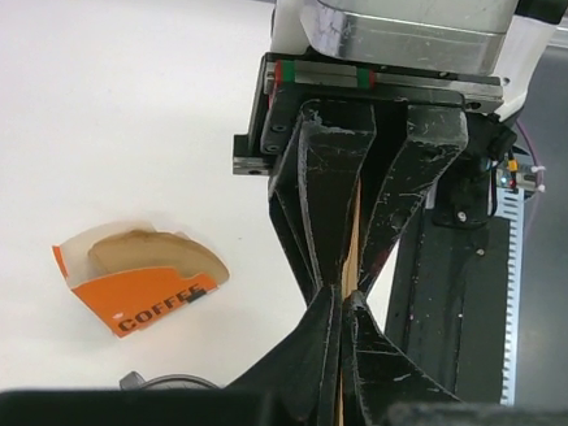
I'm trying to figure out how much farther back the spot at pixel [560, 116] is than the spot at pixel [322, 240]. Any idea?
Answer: 53cm farther.
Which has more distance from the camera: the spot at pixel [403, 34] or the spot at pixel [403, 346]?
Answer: The spot at pixel [403, 346], I'd say.
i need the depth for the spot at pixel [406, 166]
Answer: Approximately 17cm.
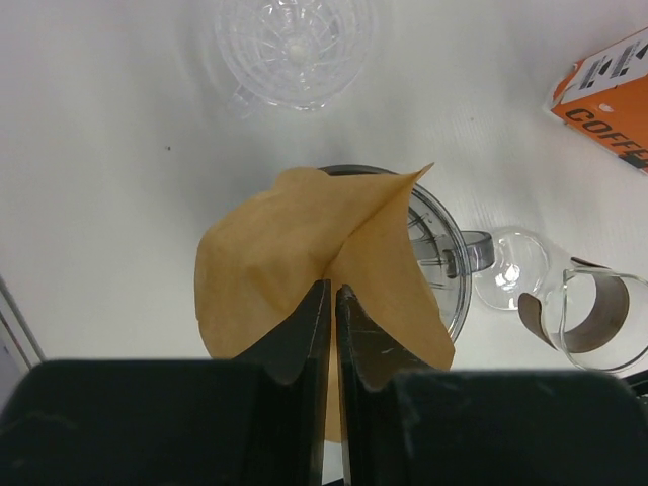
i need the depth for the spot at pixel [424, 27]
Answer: Approximately 34cm.
